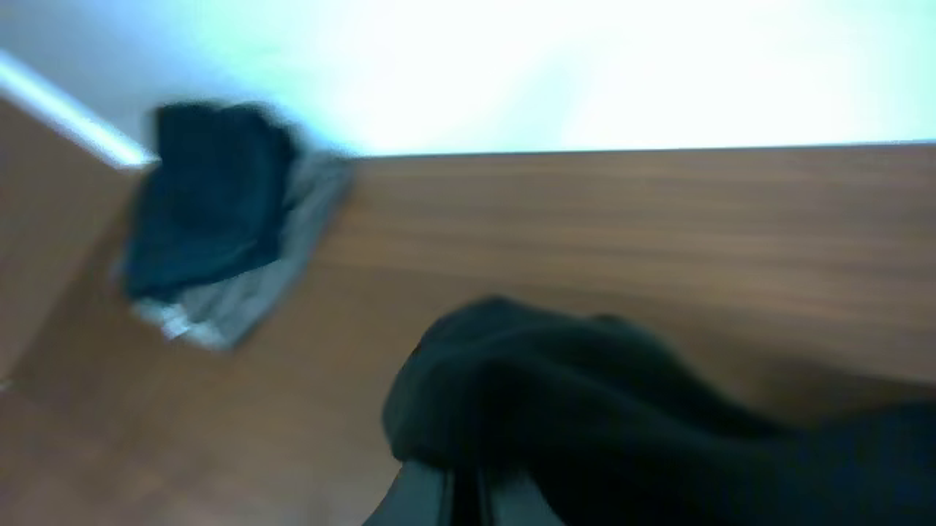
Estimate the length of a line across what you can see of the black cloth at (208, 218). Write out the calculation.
Physical size ≈ 22.1 cm
Edges: (197, 283), (230, 106)
Size in pixels = √((230 - 197)² + (283 - 106)²) = 180 px
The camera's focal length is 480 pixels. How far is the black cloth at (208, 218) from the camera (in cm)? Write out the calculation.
Distance from the camera = focal length × physical size / size in pixels = 480 × 22.1 / 180 = 58.9 cm
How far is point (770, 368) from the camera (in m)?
0.319
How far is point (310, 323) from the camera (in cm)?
51.4
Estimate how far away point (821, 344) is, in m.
0.313
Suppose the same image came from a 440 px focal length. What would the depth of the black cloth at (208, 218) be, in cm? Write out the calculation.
Distance from the camera = focal length × physical size / size in pixels = 440 × 22.1 / 180 = 54.0 cm
